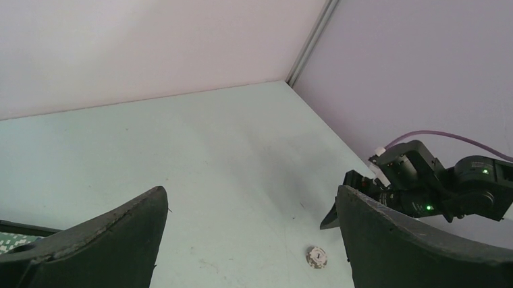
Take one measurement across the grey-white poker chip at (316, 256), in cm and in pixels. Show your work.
Physical size ≈ 4.4 cm
Edge pixels: (316, 247), (316, 268)
Apparent size = 268 − 247 = 21 px
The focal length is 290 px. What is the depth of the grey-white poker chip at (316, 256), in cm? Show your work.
Distance from the camera = focal length × physical size ÷ apparent size = 290 × 4.4 ÷ 21 = 60.8 cm
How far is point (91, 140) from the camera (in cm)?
61.2
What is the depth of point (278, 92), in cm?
100.2
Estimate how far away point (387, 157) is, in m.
0.446
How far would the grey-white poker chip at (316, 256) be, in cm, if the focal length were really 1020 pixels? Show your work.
Distance from the camera = focal length × physical size ÷ apparent size = 1020 × 4.4 ÷ 21 = 213.7 cm
